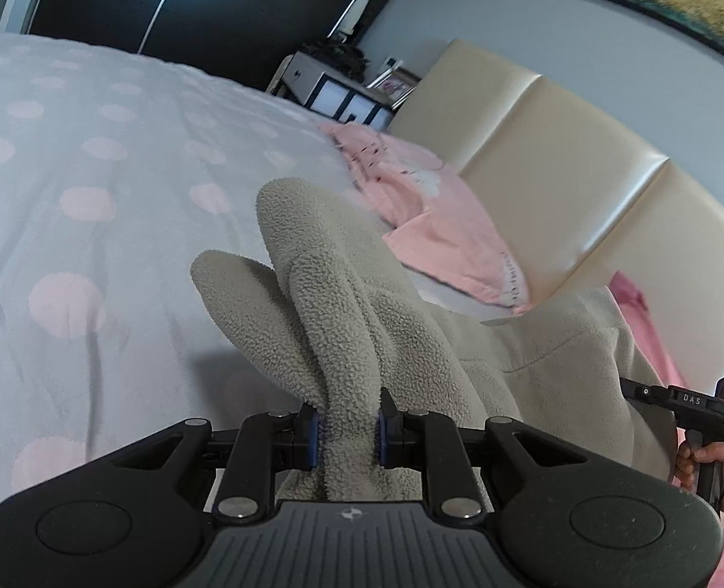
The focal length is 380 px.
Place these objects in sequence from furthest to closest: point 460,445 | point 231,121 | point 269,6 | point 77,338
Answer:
point 269,6, point 231,121, point 77,338, point 460,445

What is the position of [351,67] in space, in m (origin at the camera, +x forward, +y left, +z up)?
(1.597, 0.046, 1.097)

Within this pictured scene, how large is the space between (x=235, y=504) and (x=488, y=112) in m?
1.215

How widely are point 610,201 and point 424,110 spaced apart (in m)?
0.759

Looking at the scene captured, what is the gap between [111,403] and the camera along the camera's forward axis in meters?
0.214

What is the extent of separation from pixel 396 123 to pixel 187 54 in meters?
1.168

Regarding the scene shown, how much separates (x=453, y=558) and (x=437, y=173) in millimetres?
1013

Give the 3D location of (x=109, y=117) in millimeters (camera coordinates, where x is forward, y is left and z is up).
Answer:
(468, 410, 291)

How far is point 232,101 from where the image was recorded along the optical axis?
0.835 meters

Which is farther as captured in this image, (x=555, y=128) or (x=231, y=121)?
(x=555, y=128)

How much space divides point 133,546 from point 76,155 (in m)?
0.511

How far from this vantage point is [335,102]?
51.52 inches

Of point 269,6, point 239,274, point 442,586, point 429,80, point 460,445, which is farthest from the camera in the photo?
point 269,6

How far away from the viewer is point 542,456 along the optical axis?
0.273 feet

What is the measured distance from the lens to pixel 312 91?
1.260 m

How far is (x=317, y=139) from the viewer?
0.958 m

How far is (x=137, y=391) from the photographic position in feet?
0.766

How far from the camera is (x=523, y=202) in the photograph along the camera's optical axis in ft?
3.026

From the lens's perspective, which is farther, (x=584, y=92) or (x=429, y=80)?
(x=429, y=80)

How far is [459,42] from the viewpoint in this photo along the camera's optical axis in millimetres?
1162

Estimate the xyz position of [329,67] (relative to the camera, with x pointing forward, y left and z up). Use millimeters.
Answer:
(1425, 138, 979)

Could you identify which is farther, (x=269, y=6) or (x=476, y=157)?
(x=269, y=6)

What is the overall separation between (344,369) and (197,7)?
2052mm
